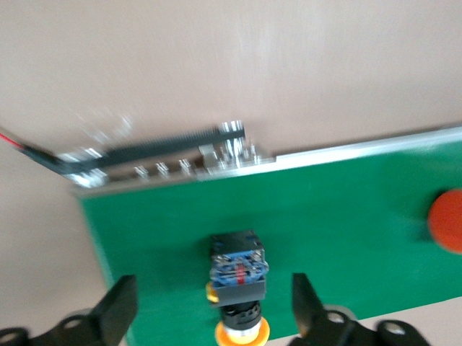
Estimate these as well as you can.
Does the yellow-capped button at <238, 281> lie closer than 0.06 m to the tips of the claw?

Yes

